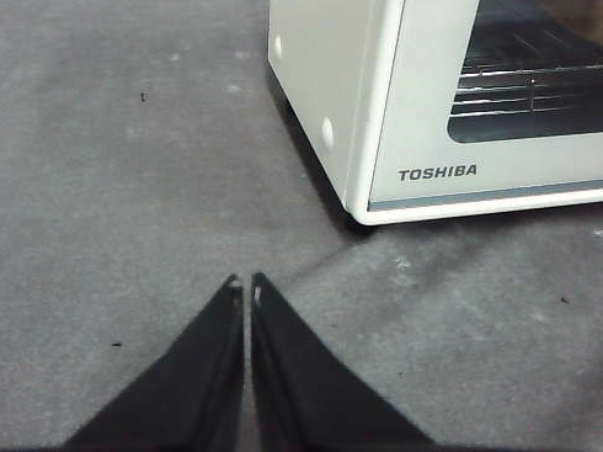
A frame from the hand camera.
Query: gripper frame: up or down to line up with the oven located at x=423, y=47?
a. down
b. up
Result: b
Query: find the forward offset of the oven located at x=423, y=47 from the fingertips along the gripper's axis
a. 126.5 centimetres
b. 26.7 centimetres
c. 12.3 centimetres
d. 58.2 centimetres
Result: c
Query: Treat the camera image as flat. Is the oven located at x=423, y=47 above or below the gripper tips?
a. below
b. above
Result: b
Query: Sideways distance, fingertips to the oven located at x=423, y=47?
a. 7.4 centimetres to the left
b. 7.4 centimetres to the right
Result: b
